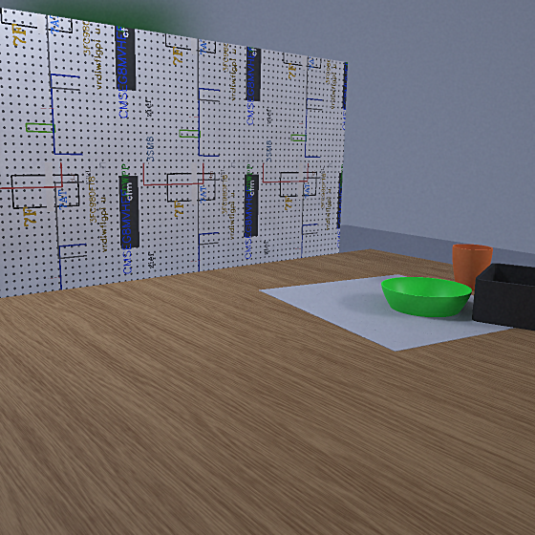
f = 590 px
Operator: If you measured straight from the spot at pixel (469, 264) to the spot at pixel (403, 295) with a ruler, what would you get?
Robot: Approximately 17.6 centimetres
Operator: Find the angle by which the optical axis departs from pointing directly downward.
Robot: Approximately 79°
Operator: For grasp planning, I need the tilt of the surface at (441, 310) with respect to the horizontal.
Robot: Approximately 61°
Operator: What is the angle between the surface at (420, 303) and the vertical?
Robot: Approximately 22°
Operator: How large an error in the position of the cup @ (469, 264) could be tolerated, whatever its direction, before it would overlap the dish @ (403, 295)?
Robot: Approximately 7.0 centimetres
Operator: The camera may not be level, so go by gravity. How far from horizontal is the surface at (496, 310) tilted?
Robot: Approximately 90°
